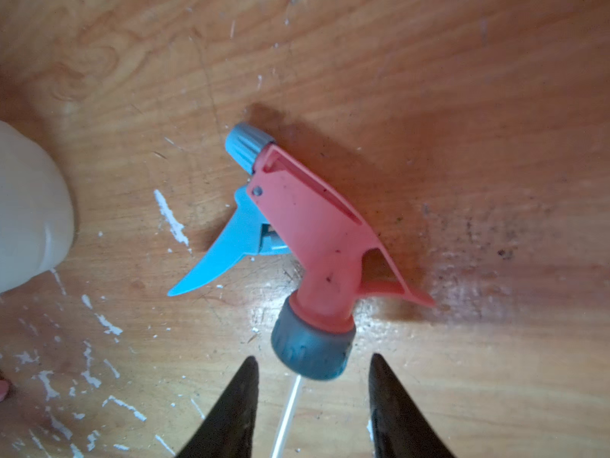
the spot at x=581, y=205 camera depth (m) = 0.081
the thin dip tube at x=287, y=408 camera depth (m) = 0.143
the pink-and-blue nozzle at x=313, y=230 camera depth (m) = 0.088
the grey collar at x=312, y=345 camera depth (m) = 0.084
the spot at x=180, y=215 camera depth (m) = 0.127
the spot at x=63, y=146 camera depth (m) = 0.136
